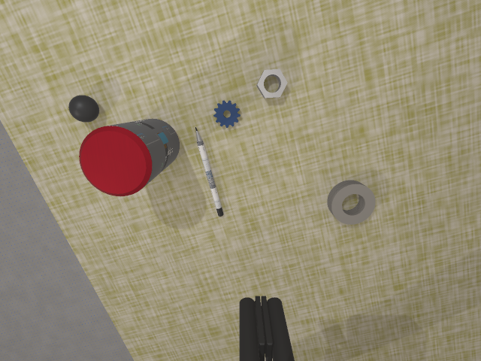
Report the depth value at the spot at column 406, row 25. Give it in meters. Digits only.
0.308
Does the ray from the fingers go within 0.03 meters of the gear?
No.
Along the direction of approach, how far does the can lie ahead of the tips? Give it in meters. Digits only.
0.127
distance from fingertips to the roll of tape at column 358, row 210? Give it in meters. Digits only.
0.290
If I want the fingers aimed exactly at the ball, how do I shift them without going forward? Give it in meters. Digits only. Count right and up as positive.
[-0.194, 0.087]
how far forward must the claw go to be level with the gear
Give it in meters. Digits only.
0.239
Determine the displacement, expressed in the gripper frame, that brings the fingertips to the nut. Give it in meters. Digits only. Use signs: + is right and up and forward.
[0.040, 0.121, 0.232]
Relative to the hand, does the can fall on the left or right?
left
